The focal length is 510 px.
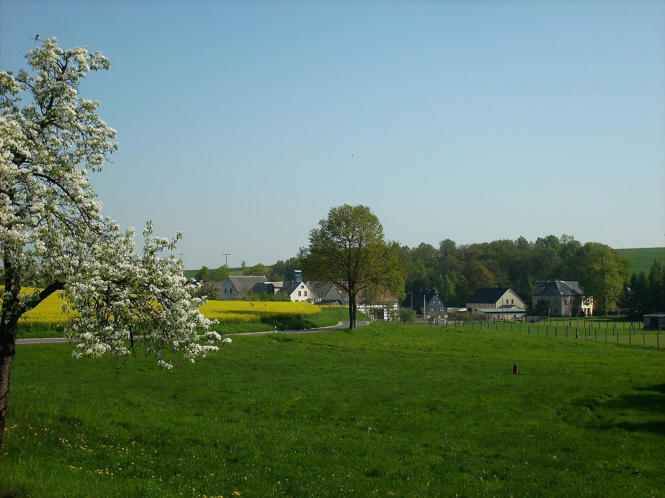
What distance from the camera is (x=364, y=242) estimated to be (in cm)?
5678

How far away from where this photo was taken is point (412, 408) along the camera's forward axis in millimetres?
19703

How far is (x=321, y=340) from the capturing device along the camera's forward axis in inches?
1802

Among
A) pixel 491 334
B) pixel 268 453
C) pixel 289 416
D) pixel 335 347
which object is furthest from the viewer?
pixel 491 334

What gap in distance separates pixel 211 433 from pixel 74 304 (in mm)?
6955

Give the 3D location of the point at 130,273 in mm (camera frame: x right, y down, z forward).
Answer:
(-4271, 521, 10789)

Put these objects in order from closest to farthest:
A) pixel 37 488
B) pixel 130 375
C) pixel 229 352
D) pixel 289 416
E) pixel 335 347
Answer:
pixel 37 488 < pixel 289 416 < pixel 130 375 < pixel 229 352 < pixel 335 347

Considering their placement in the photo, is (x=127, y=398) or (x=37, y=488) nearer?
(x=37, y=488)

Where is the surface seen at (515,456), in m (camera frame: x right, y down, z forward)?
(5.18, 5.86, 14.44)

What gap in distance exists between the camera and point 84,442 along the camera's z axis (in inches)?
519

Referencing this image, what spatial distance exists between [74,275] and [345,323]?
60302 millimetres

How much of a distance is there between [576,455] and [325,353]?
23622 millimetres

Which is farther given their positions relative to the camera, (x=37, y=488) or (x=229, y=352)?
(x=229, y=352)

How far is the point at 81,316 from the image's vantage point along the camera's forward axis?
10398 mm

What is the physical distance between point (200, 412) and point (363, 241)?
40.0m

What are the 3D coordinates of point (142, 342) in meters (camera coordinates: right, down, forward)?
(-4.76, 2.34, 12.75)

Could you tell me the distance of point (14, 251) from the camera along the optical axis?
9734 mm

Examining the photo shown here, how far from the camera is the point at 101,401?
1795cm

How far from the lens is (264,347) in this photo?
3728 centimetres

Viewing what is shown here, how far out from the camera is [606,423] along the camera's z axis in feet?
58.9

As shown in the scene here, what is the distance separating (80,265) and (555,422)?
16086 mm

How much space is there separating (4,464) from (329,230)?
154 ft

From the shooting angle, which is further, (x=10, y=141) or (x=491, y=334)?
(x=491, y=334)
